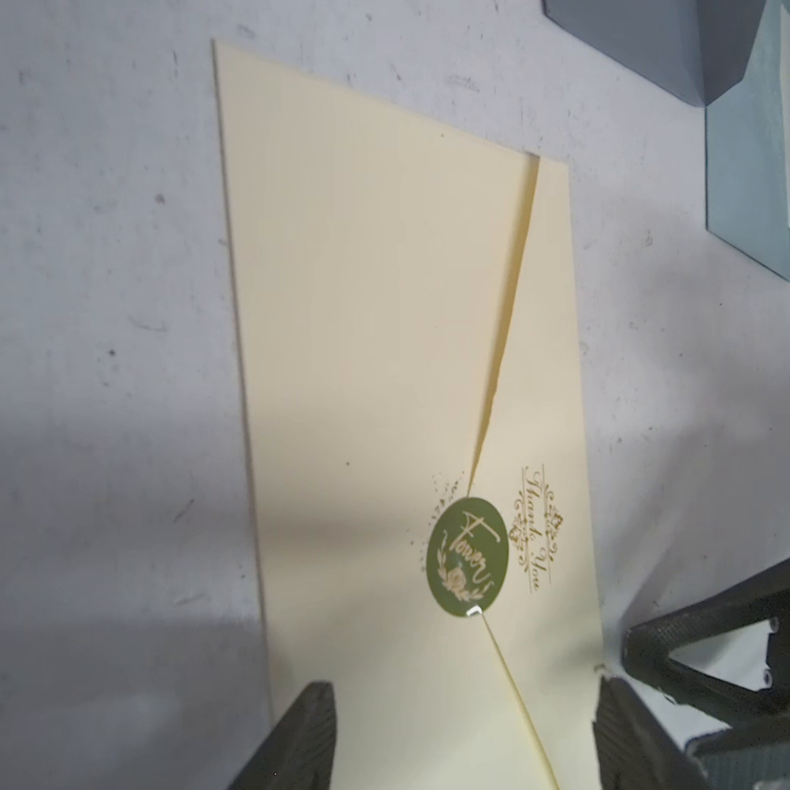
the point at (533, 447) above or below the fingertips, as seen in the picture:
Above
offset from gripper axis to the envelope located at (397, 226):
Left: 12 millimetres, up: 70 millimetres
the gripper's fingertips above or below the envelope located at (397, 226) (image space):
Below
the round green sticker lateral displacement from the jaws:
Right: 6 millimetres
